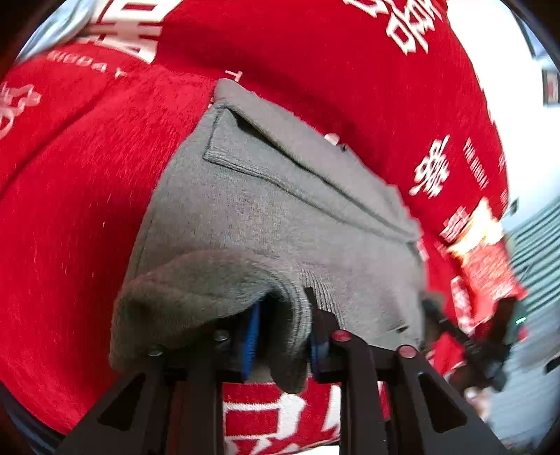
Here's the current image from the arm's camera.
Work out how far the grey garment near (266, 210) is from the camera's viewpoint. Tell me briefly.

About 17.1 cm.

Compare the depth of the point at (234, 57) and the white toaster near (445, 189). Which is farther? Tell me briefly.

There isn't a white toaster in this view.

